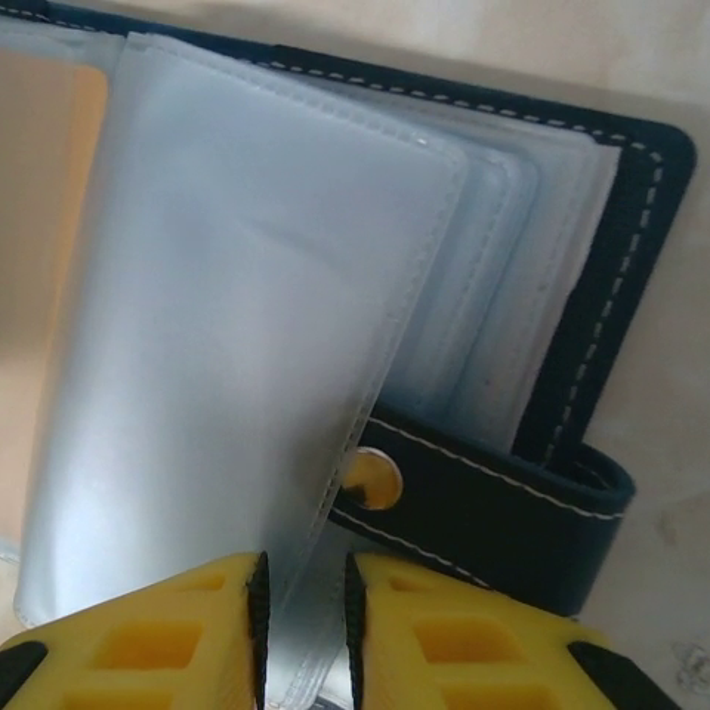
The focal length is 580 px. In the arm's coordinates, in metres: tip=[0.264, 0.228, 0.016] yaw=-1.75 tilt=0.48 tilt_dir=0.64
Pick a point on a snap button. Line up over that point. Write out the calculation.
Snap button: at (372, 479)
Going straight down, the gripper lands at: (308, 581)
Error right in the picture ~ 0.013 m
Error up in the picture ~ 0.021 m
Picture right, in the arm's axes = (cos(yaw), sin(yaw)) = (cos(-1.75), sin(-1.75)) = (-0.178, -0.984)
Picture up, in the arm's axes = (-sin(yaw), cos(yaw)) = (0.984, -0.178)
Move = error right * picture right + error up * picture up = 0.013 * (-0.178, -0.984) + 0.021 * (0.984, -0.178) = (0.018, -0.017) m
Goal = tip + move = (0.264, 0.228) + (0.018, -0.017) = (0.282, 0.211) m
Distance to move = sqrt(0.018**2 + (-0.017)**2) = 0.025 m
Lined up already (within 0.02 m)? 0.025 >= 0.02, so no
